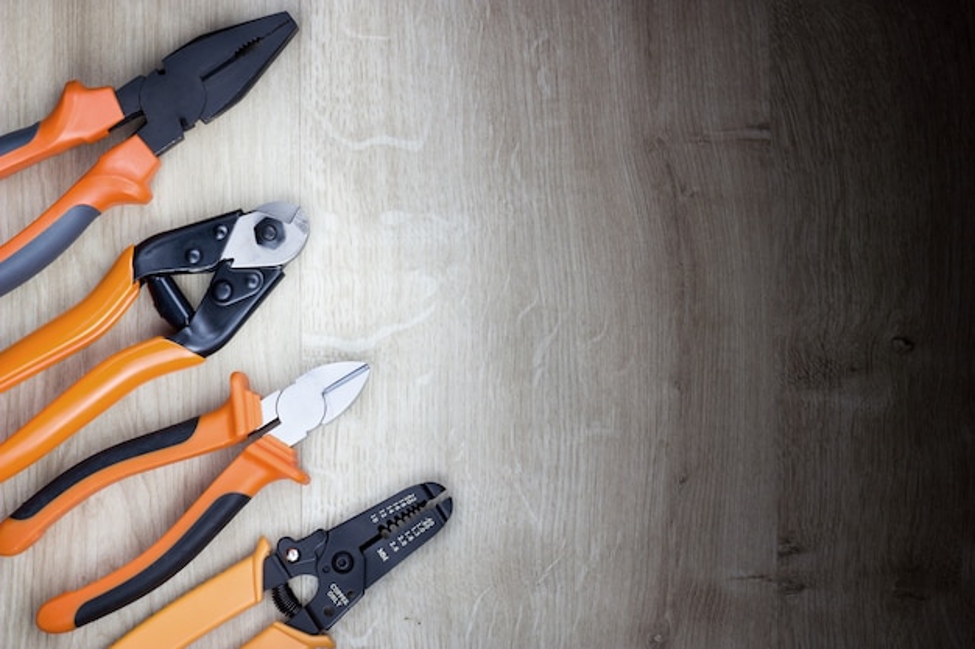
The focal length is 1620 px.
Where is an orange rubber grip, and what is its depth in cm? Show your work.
Location: (178, 539)
Edges: (50, 632), (290, 449)
Apparent size = sqrt((290 - 50)**2 + (632 - 449)**2) = 302 px
Physical size ~ 11.9 cm
Depth = focal length * physical size / apparent size = 1620 * 11.9 / 302 = 63.8 cm
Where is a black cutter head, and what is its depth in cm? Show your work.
Location: (354, 554)
Edges: (276, 604), (446, 497)
Apparent size = sqrt((446 - 276)**2 + (604 - 497)**2) = 201 px
Physical size ~ 8.1 cm
Depth = focal length * physical size / apparent size = 1620 * 8.1 / 201 = 65.3 cm
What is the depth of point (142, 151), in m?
0.638
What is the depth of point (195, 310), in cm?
64.8
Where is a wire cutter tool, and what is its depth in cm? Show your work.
Location: (212, 505)
Edges: (38, 613), (365, 364)
Apparent size = sqrt((365 - 38)**2 + (613 - 364)**2) = 411 px
Physical size ~ 16.2 cm
Depth = focal length * physical size / apparent size = 1620 * 16.2 / 411 = 63.9 cm
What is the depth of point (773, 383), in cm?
68.7
